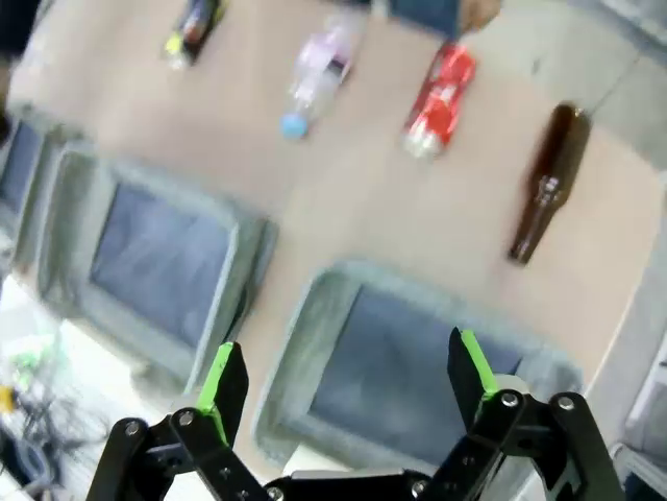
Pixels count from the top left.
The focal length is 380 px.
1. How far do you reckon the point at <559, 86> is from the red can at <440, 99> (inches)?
47.4 inches
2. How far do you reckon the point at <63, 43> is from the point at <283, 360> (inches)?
29.0 inches
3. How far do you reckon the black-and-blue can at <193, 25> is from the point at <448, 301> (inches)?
19.0 inches
